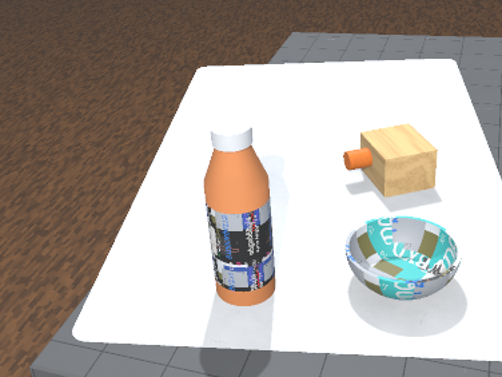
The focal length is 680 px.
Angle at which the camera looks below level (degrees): 31°
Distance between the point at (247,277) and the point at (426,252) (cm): 15 cm
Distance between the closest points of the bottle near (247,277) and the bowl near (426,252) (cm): 6 cm
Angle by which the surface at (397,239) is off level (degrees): 56°
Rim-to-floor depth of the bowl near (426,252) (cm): 3 cm
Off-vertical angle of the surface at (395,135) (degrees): 90°
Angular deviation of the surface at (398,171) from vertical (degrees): 0°
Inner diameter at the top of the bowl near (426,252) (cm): 8 cm
